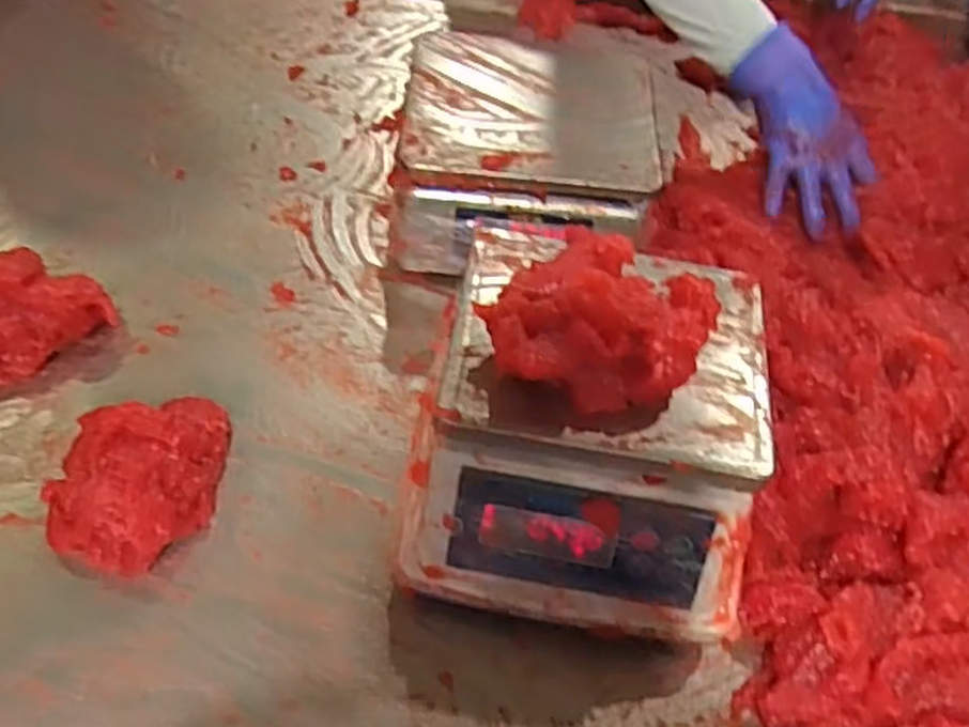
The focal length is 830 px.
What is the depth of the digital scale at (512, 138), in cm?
77.0
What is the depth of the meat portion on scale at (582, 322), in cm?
50.9
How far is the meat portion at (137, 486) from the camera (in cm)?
58.9
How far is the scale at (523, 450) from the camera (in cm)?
57.1
